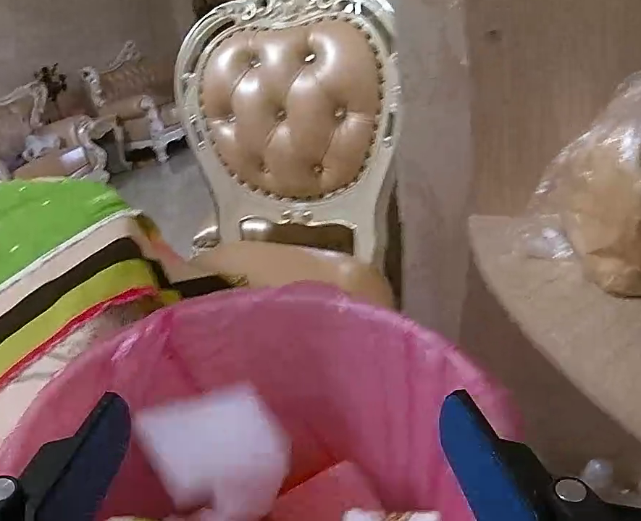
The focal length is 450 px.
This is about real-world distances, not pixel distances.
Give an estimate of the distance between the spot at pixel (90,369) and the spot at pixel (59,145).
Roughly 3.279 m.
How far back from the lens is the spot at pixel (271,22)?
Somewhere near 0.858 m.
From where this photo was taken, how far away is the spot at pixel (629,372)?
It's 0.168 m away.
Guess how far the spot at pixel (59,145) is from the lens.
It's 2.816 m away.
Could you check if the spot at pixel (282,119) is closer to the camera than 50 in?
Yes
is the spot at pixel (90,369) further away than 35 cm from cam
No
